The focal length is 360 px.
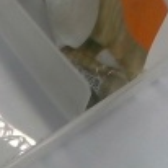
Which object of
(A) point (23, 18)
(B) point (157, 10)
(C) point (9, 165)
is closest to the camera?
(B) point (157, 10)

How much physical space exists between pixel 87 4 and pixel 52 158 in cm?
10.1

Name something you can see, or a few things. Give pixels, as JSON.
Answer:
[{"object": "thin clear plastic divided tub", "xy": [10, 95]}]

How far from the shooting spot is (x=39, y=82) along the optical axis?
10.09 inches

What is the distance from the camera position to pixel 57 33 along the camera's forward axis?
0.244m

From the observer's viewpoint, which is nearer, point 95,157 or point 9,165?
point 9,165

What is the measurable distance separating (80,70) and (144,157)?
69 mm

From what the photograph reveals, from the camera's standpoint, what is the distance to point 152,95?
0.270 m

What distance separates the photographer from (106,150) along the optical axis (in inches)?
9.59

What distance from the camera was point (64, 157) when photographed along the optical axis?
23.6 centimetres

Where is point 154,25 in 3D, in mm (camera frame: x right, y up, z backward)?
(29, 25, -155)

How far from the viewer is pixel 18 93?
0.252 metres

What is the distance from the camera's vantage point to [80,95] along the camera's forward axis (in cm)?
20.4

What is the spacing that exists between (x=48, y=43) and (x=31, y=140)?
0.073m

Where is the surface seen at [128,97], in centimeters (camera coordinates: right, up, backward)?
(2.9, -0.8, -25.3)

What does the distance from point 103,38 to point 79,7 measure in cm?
2.5

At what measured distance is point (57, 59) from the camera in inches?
7.94

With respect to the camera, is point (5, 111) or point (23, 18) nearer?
point (23, 18)
